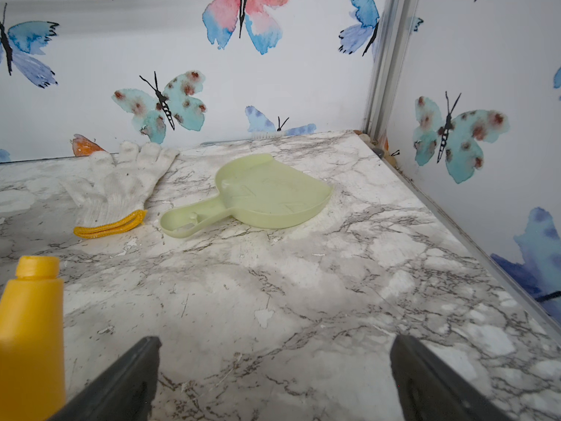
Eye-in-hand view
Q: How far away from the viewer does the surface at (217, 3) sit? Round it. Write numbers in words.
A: Thirty-six centimetres
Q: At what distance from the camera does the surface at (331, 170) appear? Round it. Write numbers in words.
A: Thirty-seven centimetres
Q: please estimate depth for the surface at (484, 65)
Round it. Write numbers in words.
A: Thirty centimetres
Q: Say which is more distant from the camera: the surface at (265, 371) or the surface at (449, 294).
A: The surface at (449, 294)
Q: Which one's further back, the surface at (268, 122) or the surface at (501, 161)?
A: The surface at (268, 122)
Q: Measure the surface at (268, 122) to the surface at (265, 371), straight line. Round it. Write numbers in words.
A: Thirty-nine centimetres
